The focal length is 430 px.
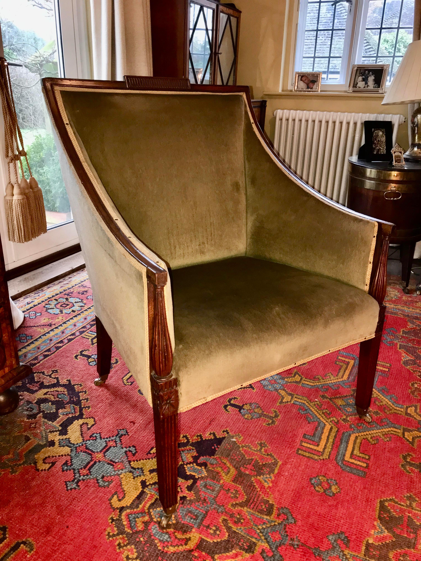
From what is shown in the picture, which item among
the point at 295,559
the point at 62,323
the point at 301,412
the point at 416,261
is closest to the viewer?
the point at 295,559

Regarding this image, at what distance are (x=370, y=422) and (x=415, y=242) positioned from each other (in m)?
1.31

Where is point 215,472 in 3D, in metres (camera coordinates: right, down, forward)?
(0.01, 0.53, 1.18)

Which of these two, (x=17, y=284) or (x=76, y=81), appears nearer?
(x=76, y=81)

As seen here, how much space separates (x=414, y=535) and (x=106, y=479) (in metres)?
0.77

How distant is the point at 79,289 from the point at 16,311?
454mm

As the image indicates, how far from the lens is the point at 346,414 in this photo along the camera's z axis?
142 centimetres

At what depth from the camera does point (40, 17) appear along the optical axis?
2387mm

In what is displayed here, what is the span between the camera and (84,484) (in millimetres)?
1128

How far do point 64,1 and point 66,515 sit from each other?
2.63 m

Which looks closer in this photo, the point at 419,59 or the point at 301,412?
the point at 301,412

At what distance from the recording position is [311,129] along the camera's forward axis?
3.06 meters

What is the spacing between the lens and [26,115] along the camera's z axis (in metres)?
2.43

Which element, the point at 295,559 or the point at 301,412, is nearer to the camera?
the point at 295,559

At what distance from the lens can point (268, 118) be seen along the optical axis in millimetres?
3285

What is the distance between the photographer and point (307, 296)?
46.4 inches

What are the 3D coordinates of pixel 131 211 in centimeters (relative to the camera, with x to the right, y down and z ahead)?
(-23, -20, 127)

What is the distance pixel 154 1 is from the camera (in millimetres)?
2553

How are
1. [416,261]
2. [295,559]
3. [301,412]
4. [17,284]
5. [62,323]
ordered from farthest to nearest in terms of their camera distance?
[416,261] > [17,284] > [62,323] > [301,412] > [295,559]

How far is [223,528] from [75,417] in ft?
1.96

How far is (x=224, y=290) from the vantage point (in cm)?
121

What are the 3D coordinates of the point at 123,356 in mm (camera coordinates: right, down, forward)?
(-222, 193, 1097)

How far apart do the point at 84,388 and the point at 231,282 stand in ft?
2.23
